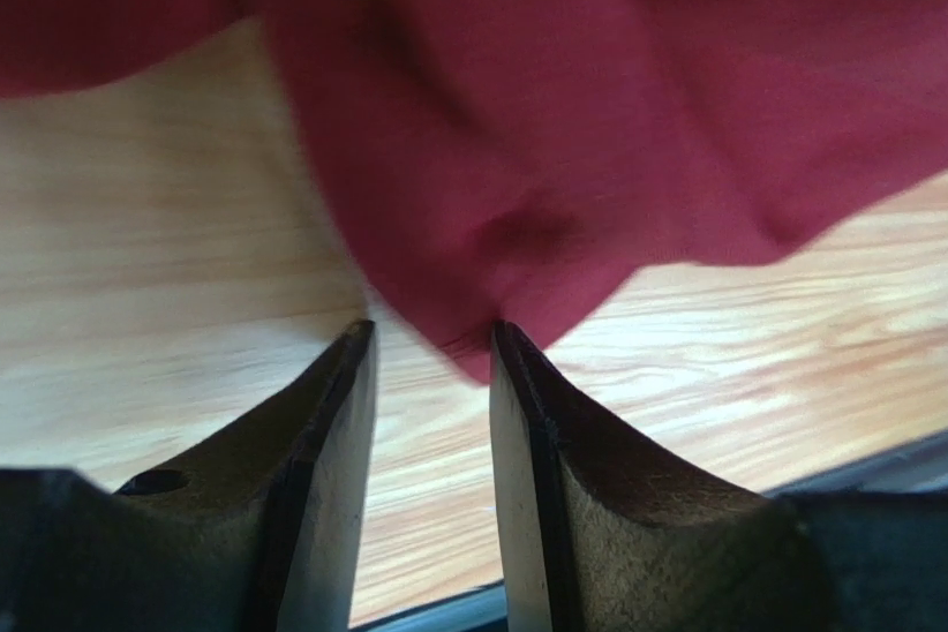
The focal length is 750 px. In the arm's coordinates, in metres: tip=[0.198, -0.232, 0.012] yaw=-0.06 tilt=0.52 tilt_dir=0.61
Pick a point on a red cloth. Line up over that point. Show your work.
Red cloth: at (651, 35)
Going straight down, the gripper lands at: (425, 334)
Offset right in the picture: about 0.037 m
Offset up in the picture: about 0.059 m
Picture right, in the arm's axes = (cos(yaw), sin(yaw)) = (cos(-0.06), sin(-0.06)) = (0.998, -0.060)
Picture up, in the arm's axes = (-sin(yaw), cos(yaw)) = (0.060, 0.998)
Move = offset right * picture right + offset up * picture up = 0.037 * (0.998, -0.060) + 0.059 * (0.060, 0.998) = (0.040, 0.057) m
Target = tip + move = (0.198, -0.232) + (0.040, 0.057) = (0.238, -0.175) m
Length of the move = sqrt(0.040^2 + 0.057^2) = 0.070 m
Lined up before moving (within 0.02 m)? 0.070 >= 0.02, so no
